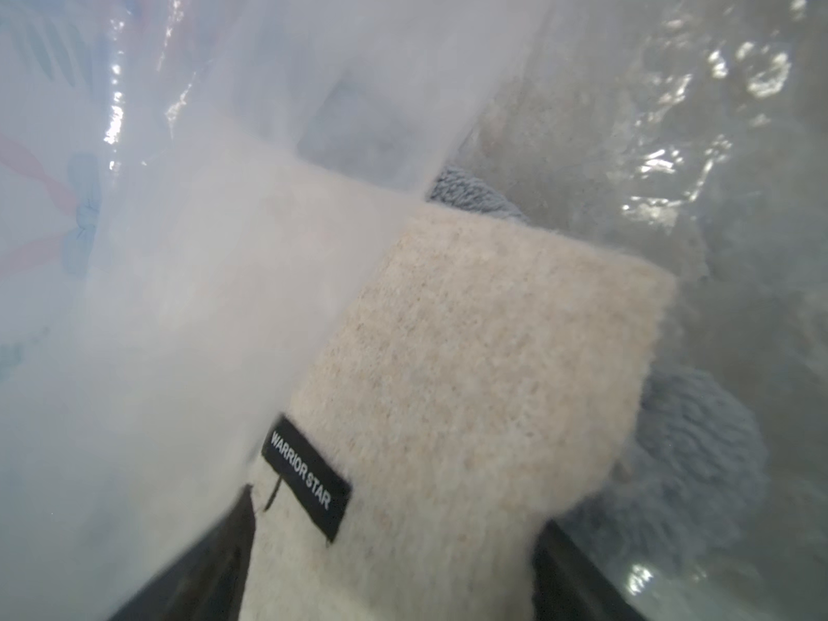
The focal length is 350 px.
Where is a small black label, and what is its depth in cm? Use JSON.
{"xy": [322, 490], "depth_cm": 11.4}
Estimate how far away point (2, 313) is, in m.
0.41
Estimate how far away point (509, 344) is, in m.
0.10
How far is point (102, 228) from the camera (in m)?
0.46
